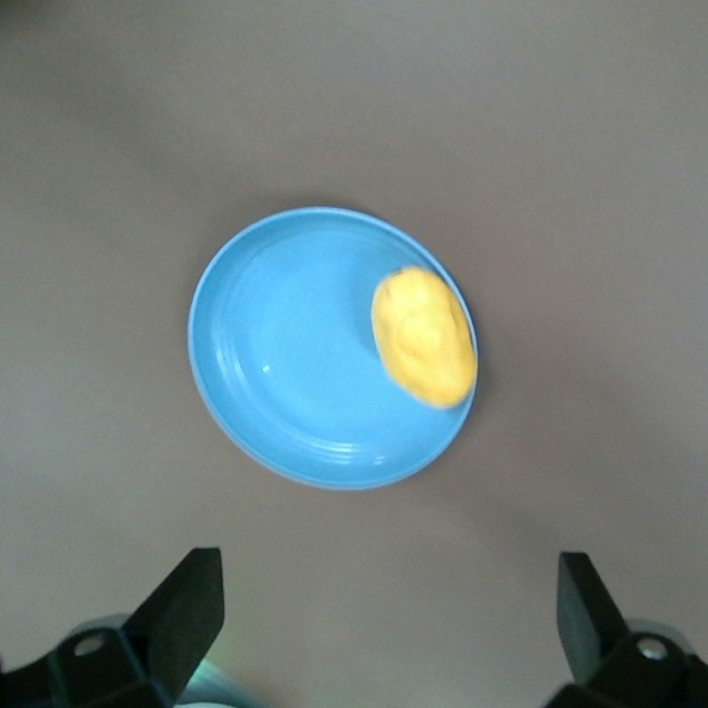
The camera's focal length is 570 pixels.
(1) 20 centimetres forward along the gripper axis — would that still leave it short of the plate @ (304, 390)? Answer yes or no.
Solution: yes
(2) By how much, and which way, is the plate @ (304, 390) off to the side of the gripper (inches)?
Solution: left 3.0
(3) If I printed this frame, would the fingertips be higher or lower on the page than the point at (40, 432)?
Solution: lower
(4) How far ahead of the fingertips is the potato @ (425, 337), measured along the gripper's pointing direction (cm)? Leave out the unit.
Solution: 17.2
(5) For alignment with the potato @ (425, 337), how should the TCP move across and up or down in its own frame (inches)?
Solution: right 0.3 / up 2.0
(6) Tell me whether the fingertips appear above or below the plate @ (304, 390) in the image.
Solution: below
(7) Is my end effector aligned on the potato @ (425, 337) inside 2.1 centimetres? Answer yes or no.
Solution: no
